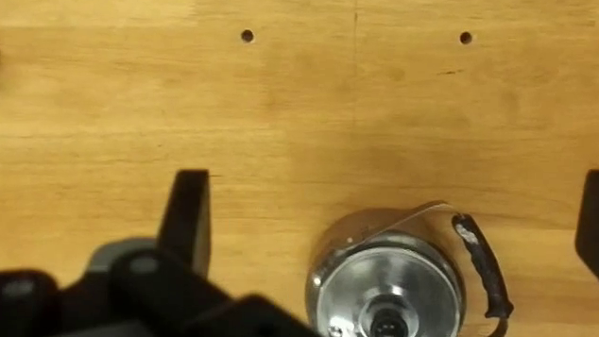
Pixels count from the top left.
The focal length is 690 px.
Prompt: Estimate depth: the surface at <372, 245>. (in cm) Use a full sentence.
Response: The surface at <372, 245> lies at roughly 47.0 cm from the camera.

Prompt: Estimate depth: the surface at <100, 67>. (in cm) Use a full sentence.
Response: The surface at <100, 67> lies at roughly 51.9 cm from the camera.

Prompt: Estimate depth: the surface at <381, 0>. (in cm) Use a full sentence.
Response: The surface at <381, 0> lies at roughly 49.4 cm from the camera.

Prompt: Estimate depth: the surface at <427, 311>. (in cm) Use a full sentence.
Response: The surface at <427, 311> lies at roughly 47.0 cm from the camera.

Prompt: Estimate depth: the surface at <261, 50>. (in cm) Use a full sentence.
Response: The surface at <261, 50> lies at roughly 50.9 cm from the camera.

Prompt: Estimate depth: the surface at <541, 45>. (in cm) Use a full sentence.
Response: The surface at <541, 45> lies at roughly 49.7 cm from the camera.

